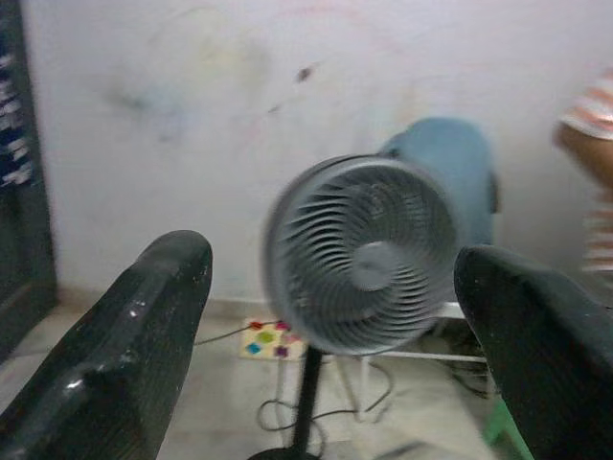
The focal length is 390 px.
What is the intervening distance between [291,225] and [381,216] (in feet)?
0.376

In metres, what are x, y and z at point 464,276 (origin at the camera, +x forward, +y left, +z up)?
(0.099, -0.040, -0.012)

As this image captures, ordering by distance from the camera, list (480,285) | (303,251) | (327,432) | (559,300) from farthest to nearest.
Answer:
(327,432) > (303,251) > (480,285) > (559,300)

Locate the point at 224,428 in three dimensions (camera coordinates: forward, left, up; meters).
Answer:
(0.966, 0.213, -0.493)

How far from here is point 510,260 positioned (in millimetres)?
84

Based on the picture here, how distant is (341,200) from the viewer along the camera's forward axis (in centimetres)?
46.5

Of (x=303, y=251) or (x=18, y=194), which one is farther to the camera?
(x=18, y=194)

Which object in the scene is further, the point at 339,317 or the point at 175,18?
the point at 175,18

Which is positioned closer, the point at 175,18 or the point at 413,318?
the point at 413,318

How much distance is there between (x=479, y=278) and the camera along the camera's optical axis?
0.302 feet

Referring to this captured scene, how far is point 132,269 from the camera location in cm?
7.2

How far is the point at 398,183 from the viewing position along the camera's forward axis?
479mm

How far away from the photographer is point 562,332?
0.063 metres

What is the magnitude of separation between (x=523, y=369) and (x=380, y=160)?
0.414m

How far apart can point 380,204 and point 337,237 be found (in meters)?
0.067

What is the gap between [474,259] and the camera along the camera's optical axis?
3.74 inches

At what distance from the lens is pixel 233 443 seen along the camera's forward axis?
0.934m

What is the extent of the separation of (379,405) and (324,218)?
0.858 m

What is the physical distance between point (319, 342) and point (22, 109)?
102.0 cm

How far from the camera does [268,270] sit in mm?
467

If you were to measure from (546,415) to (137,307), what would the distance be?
72 millimetres

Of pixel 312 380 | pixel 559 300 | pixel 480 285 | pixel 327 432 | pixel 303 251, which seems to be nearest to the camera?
pixel 559 300

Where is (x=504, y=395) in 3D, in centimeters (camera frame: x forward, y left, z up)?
(8.1, -4.1, -3.4)
